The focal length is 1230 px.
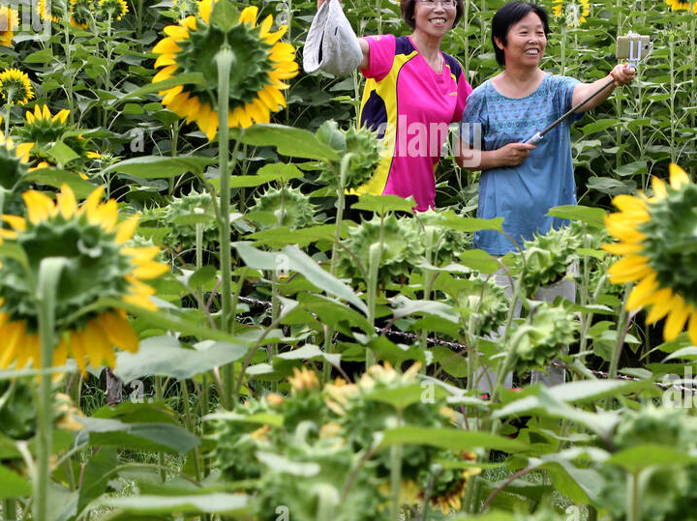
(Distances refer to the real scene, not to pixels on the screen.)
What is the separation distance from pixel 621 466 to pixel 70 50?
4.62 metres

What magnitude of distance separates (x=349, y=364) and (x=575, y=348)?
1.98 metres

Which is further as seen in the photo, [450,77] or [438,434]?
[450,77]

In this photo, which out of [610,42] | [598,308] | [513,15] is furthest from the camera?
[610,42]

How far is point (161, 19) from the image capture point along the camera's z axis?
640 cm

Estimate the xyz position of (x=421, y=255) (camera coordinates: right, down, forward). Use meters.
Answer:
(0.11, -0.01, 1.88)

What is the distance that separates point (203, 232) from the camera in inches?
84.2

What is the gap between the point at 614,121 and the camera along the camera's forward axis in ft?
17.1

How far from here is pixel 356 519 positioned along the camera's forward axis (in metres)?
1.02

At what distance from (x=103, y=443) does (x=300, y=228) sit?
54 cm

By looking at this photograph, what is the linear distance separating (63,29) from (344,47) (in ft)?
6.13

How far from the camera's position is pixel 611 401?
2167 mm

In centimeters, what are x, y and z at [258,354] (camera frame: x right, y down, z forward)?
(-15, 16, 208)

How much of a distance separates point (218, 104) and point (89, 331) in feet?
1.41

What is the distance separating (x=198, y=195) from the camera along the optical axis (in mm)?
2023

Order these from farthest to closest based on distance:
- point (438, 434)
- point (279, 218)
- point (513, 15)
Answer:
point (513, 15) → point (279, 218) → point (438, 434)

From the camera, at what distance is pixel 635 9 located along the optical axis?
602 centimetres

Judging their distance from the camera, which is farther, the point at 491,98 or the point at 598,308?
the point at 491,98

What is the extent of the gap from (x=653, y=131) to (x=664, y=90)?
0.41m

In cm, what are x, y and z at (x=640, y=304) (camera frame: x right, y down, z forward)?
(30, 5, 127)

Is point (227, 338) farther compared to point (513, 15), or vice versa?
point (513, 15)

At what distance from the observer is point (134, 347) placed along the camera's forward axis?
120 cm

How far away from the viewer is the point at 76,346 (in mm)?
1211
